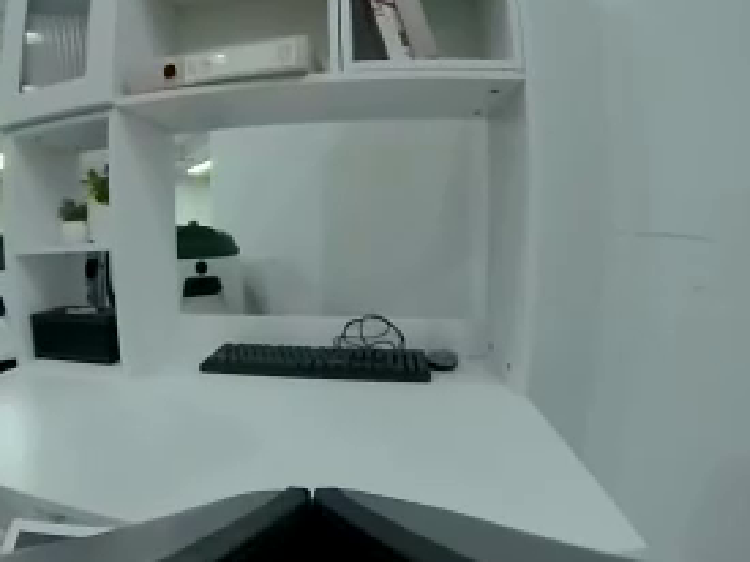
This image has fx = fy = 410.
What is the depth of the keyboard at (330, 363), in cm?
76.7
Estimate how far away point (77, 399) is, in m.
0.59
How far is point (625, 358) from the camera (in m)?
0.69
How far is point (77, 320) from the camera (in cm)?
74.0
